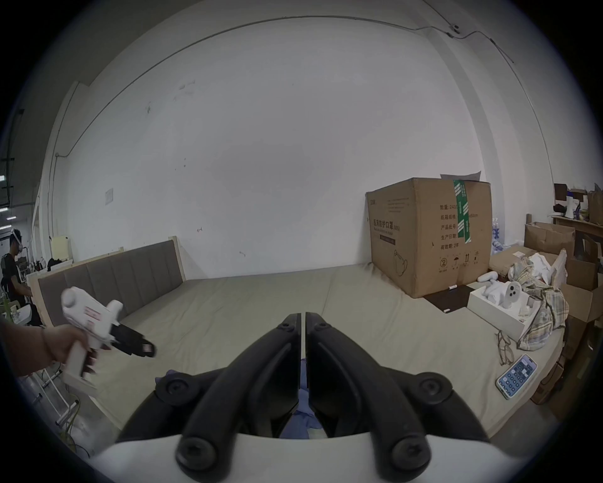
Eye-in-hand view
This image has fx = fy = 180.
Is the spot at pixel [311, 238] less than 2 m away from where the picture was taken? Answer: Yes.
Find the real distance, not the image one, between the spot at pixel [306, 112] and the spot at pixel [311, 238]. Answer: About 0.945 m.
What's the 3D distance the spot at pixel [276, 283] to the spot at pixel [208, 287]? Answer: About 0.479 m.
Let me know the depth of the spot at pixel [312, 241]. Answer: About 1.234 m.
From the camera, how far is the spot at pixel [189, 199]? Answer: About 1.206 m.
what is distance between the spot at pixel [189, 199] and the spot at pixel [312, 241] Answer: About 1.011 m.
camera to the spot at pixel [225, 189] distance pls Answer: About 1.192 m.
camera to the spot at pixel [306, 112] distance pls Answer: About 1.091 m.
